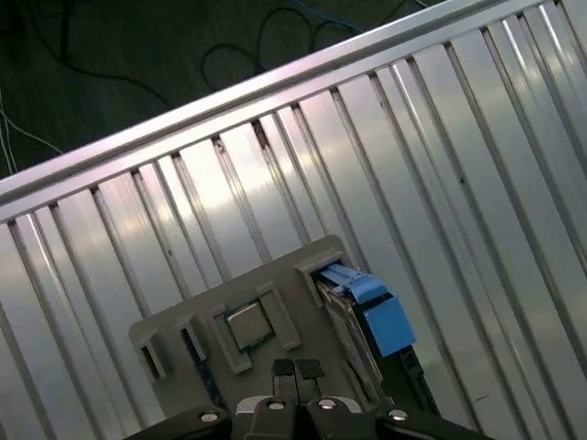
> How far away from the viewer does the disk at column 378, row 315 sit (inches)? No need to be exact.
The camera is 9 in from the disk at column 378, row 315.
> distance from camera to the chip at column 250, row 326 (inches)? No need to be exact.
Roughly 14 in.
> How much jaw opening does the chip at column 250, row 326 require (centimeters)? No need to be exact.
Around 3 cm across.
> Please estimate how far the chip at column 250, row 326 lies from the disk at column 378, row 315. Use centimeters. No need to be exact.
The distance is about 16 cm.
